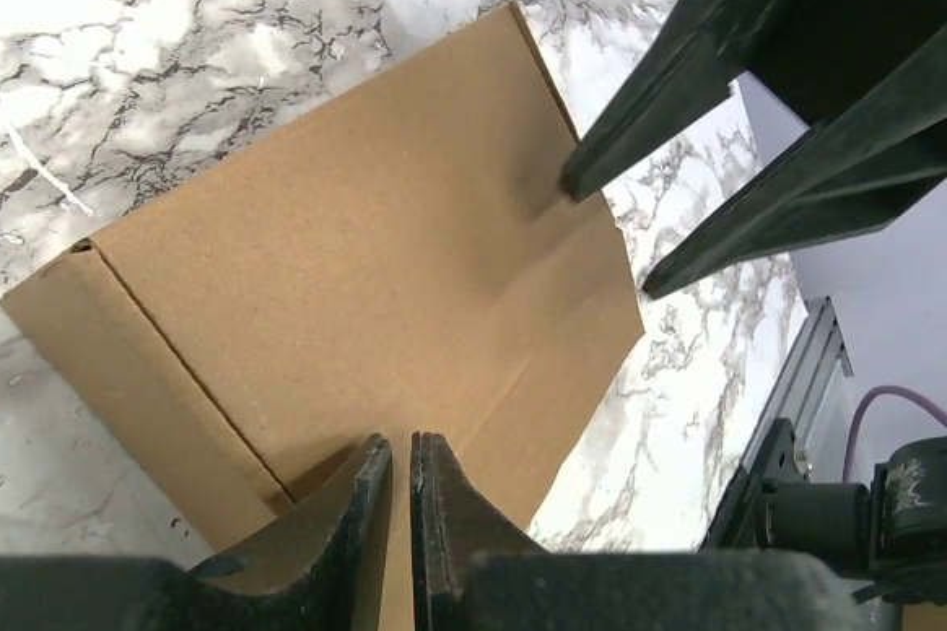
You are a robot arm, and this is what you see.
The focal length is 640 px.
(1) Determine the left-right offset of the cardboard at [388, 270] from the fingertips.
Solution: 0.004 m to the left.
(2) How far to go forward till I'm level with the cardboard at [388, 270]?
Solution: 0.041 m.
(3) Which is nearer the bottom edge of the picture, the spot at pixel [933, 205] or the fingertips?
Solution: The fingertips.
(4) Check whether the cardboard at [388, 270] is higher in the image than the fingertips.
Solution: Yes.
